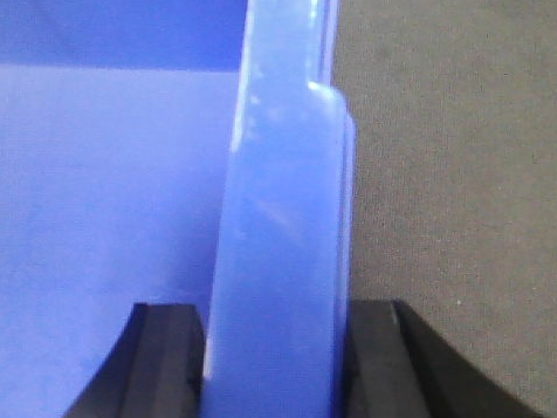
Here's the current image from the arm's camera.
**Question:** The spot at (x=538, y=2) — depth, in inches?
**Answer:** Roughly 21.5 inches from the viewpoint.

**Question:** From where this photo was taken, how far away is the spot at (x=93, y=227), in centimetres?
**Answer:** The depth is 28.4 centimetres.

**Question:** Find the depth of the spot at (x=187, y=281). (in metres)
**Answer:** Looks like 0.287 metres.

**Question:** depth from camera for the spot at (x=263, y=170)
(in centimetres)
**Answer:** Maybe 10.1 centimetres.

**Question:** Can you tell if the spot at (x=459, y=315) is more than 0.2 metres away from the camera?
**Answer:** Yes.

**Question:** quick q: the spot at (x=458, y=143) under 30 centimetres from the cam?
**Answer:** No.

